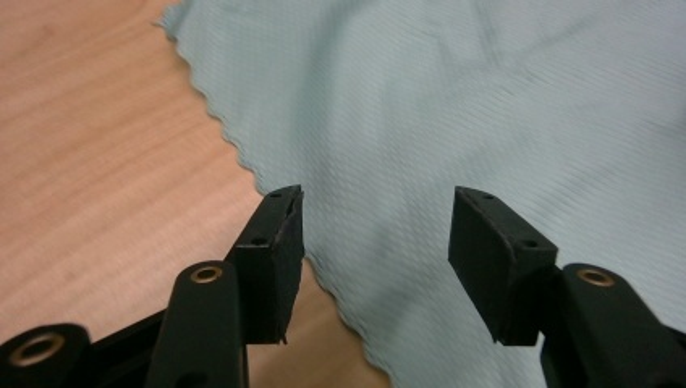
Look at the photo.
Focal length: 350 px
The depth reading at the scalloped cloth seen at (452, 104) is 6 inches.
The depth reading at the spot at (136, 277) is 4 inches.
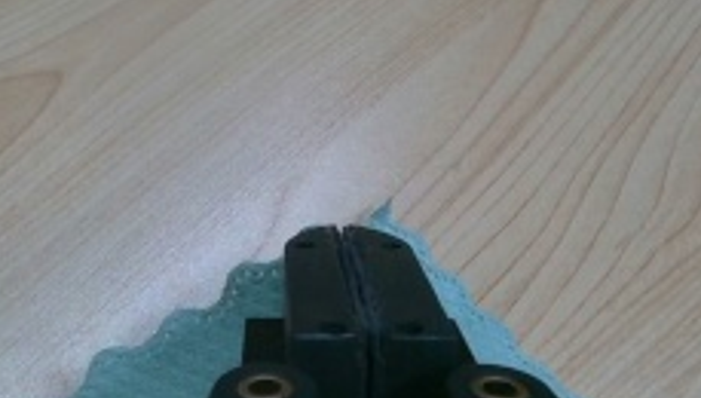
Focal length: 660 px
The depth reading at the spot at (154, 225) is 6 inches.
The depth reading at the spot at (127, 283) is 5 inches.
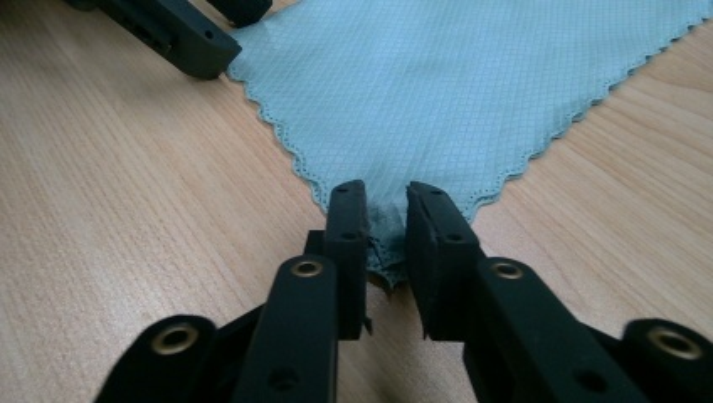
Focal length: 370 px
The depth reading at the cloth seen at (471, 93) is 6 inches.
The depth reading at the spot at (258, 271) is 4 inches.
